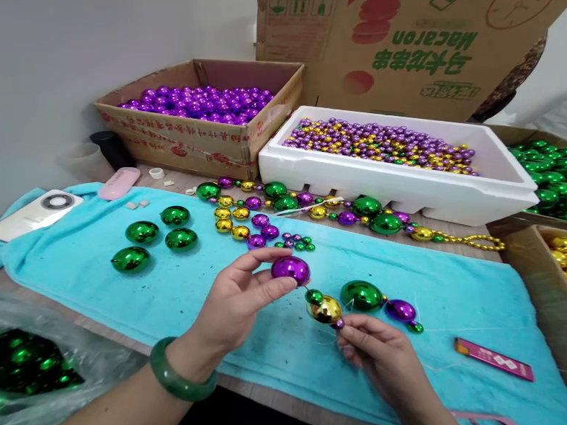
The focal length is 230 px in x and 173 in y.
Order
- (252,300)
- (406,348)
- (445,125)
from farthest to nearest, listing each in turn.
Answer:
(445,125), (406,348), (252,300)

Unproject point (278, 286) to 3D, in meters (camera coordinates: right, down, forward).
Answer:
(-0.006, 0.084, 0.206)

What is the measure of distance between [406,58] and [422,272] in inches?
28.82

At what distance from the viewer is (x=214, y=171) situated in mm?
544

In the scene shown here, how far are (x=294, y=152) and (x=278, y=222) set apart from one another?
0.656 feet

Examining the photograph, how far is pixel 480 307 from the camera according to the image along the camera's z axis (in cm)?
42.6

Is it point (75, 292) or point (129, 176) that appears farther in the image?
point (129, 176)

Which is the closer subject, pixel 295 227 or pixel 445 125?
pixel 295 227

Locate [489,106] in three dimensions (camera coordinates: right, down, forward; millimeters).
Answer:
(946, -657, 1136)

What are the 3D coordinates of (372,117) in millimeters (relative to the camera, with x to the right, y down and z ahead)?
(245, -356, 649)

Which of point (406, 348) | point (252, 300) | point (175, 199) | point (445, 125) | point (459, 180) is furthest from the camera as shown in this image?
point (445, 125)

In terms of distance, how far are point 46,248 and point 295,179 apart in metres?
0.55

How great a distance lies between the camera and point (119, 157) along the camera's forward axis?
21.92 inches

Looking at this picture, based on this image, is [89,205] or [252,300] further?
[89,205]

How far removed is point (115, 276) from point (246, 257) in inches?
12.09

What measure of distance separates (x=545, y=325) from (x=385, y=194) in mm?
340

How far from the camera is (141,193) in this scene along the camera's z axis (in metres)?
0.51

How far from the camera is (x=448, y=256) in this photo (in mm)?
481

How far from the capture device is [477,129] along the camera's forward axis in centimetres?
61.2

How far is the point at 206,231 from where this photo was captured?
18.03 inches

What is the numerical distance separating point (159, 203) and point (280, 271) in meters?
0.41

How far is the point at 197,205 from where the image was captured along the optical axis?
0.50 metres

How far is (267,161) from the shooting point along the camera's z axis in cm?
49.6
